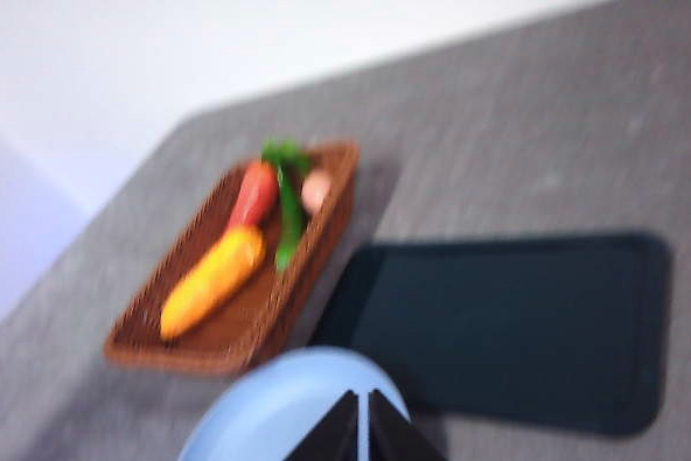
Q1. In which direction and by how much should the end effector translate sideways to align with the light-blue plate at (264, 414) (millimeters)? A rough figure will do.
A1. 79 millimetres to the left

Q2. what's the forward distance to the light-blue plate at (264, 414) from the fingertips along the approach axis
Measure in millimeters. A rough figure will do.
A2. ~258 millimetres

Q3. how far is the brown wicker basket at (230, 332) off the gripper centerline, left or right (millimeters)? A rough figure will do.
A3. 128 millimetres to the left

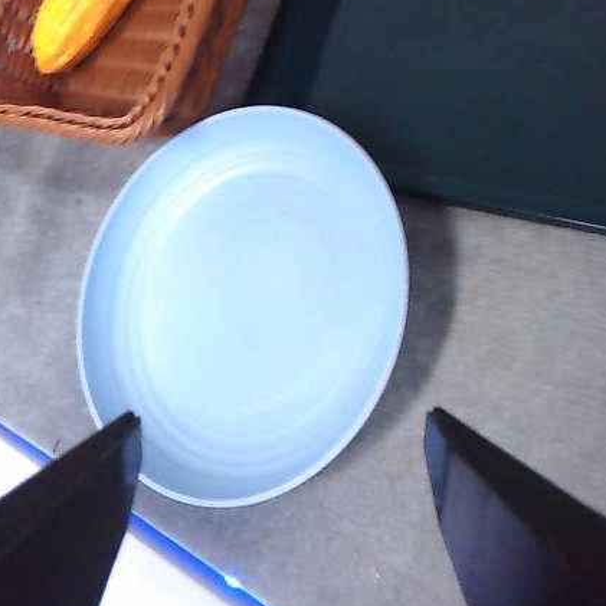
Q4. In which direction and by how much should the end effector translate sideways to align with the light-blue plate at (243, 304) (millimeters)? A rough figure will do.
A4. 21 millimetres to the left

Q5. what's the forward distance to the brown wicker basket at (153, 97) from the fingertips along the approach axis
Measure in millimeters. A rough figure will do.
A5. ~245 millimetres

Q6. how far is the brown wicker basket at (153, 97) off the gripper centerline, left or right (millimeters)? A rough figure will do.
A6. 68 millimetres to the left

